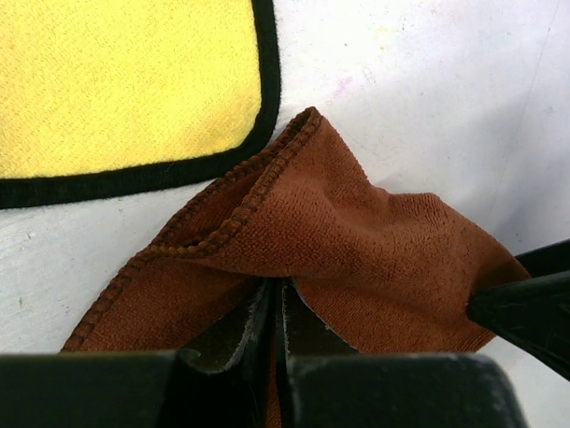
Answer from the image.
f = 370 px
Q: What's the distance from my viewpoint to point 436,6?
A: The depth is 18.7cm.
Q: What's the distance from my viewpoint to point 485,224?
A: The depth is 20.1cm.
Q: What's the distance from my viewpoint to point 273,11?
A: The depth is 15.4cm.
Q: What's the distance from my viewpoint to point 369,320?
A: The depth is 15.9cm.
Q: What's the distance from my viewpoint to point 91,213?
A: The depth is 13.2cm.
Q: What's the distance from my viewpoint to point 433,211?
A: The depth is 15.3cm.
